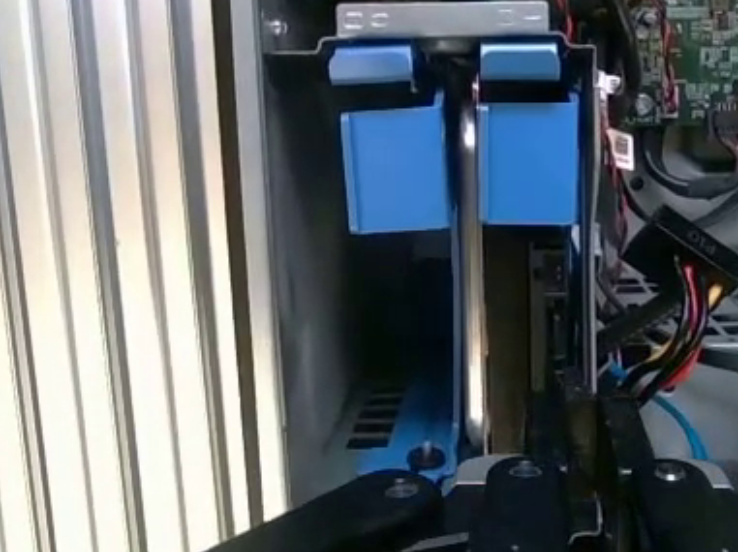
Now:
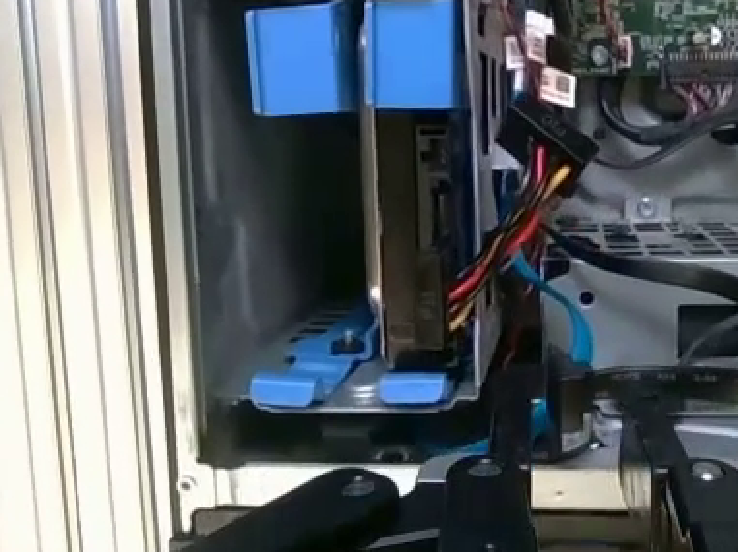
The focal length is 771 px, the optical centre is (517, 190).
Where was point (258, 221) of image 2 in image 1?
[320, 322]
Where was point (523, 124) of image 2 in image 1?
[667, 241]
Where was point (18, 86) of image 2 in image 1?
out of view
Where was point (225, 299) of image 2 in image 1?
[299, 423]
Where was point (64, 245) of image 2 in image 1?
[43, 305]
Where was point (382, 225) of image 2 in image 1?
[490, 347]
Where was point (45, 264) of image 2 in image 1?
[20, 327]
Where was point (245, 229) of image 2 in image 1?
[310, 337]
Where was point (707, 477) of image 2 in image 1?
on the gripper
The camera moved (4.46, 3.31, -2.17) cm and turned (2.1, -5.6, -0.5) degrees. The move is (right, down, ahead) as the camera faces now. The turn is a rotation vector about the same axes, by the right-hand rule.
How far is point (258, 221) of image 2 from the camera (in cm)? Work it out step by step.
Same point in image 1: (320, 322)
Lens distortion: small
With the camera's turn undone = (320, 322) rotated by (-2.1, 5.6, 0.5) degrees = (396, 347)
Disparity in x = 396 - 258 = 138 px
Pixels from centre = 396 - 517 = -121 px
Depth = (focal length * move right - pixels from centre * move ahead) / disparity = (771 * 4.46 - (-121) * (-2.17)) / 138 = (3438.66 - 262.57) / 138 = 3176.09 / 138 = 23.0 cm
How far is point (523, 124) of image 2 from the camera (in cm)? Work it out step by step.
Same point in image 1: (667, 241)
Lens distortion: small
With the camera's turn undone = (667, 241) rotated by (-2.1, 5.6, 0.5) degrees = (747, 273)
Disparity in x = 747 - 523 = 224 px
Pixels from centre = 747 - 517 = 230 px
Depth = (focal length * move right - pixels from centre * move ahead) / disparity = (771 * 4.46 - 230 * (-2.17)) / 224 = (3438.66 - (-499.1)) / 224 = 3937.76 / 224 = 17.6 cm
